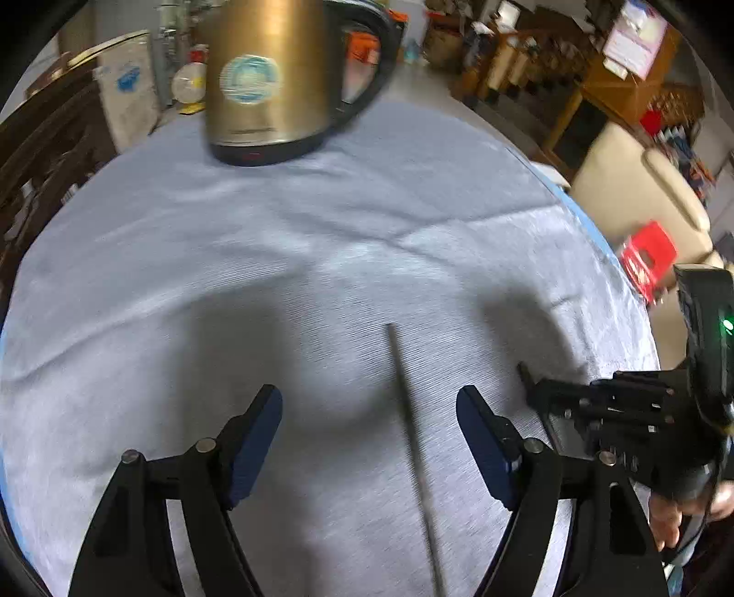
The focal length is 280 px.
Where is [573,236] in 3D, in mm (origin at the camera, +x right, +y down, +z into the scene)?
(284, -109, 300)

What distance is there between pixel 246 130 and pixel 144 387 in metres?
0.25

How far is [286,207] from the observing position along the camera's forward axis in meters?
0.23

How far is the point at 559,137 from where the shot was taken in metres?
1.43

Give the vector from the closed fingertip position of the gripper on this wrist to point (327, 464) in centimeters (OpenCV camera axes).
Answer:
(-2.2, 5.1, 1.5)

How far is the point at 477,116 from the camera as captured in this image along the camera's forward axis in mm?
2087

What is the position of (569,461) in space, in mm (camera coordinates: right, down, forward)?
(66, 47, 64)

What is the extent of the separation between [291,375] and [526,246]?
26.2 cm

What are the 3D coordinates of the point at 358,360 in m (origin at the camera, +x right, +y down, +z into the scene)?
(-0.005, 0.029, 0.178)

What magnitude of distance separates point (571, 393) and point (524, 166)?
404mm

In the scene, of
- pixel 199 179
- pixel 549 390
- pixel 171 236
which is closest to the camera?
pixel 549 390

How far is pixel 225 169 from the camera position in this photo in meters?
0.25

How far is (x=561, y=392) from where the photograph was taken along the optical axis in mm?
144

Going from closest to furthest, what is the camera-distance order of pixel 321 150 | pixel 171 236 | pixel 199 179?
pixel 171 236 < pixel 199 179 < pixel 321 150

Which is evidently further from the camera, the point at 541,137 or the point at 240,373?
the point at 541,137

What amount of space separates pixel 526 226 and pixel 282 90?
30.0 centimetres

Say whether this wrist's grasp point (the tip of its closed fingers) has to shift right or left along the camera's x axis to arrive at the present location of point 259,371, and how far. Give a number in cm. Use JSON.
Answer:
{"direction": "left", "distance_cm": 6.6}

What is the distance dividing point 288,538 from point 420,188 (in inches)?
12.56

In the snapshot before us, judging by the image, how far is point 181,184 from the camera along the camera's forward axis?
0.756 ft

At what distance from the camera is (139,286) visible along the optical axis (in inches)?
6.78

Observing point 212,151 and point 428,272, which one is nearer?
point 428,272

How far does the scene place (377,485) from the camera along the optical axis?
0.14 m

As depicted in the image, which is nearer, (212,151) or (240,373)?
(240,373)

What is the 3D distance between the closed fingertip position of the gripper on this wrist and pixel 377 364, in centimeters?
4.9

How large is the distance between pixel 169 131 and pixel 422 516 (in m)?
0.55

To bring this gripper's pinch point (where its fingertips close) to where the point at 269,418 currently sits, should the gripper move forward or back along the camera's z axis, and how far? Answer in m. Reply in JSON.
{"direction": "back", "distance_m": 0.032}

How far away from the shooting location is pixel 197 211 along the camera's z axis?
8.46 inches
